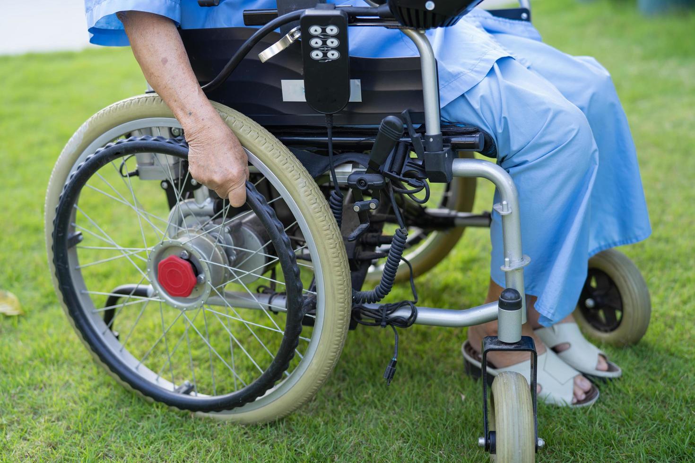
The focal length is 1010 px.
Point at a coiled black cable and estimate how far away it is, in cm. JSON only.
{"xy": [387, 270], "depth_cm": 175.7}
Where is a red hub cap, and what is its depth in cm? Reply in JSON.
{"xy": [177, 276], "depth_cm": 186.2}
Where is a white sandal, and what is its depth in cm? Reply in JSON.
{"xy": [545, 377], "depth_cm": 197.7}
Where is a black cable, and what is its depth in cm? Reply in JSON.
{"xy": [270, 28], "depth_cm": 164.8}
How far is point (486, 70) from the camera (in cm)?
174.4
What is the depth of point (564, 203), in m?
1.74
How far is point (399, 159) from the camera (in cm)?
169.5
